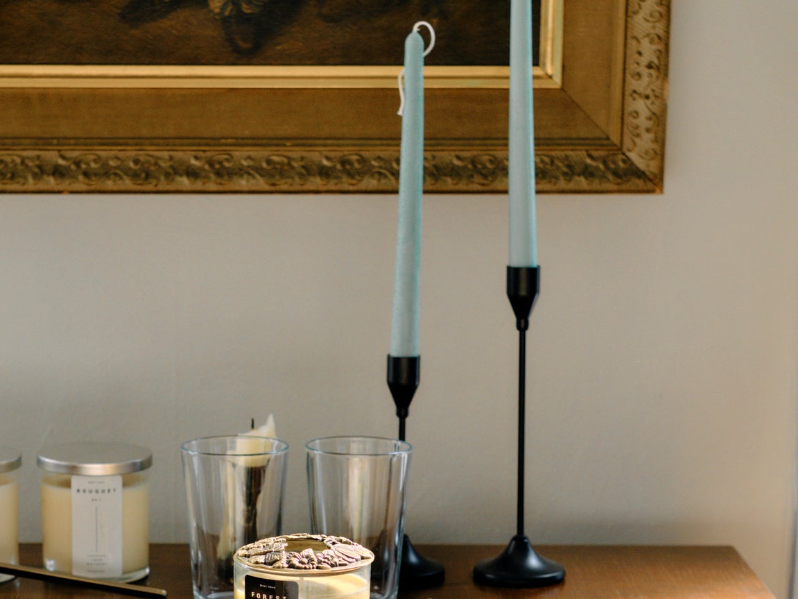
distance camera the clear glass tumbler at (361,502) Looks like 1.188 m.
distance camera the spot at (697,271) Looks like 1.381 m.
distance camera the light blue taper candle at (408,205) Looks like 1.206 m.
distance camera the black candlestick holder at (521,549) Looks like 1.281 m.
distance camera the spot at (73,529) Looks like 1.253 m.
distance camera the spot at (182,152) Looks like 1.347 m.
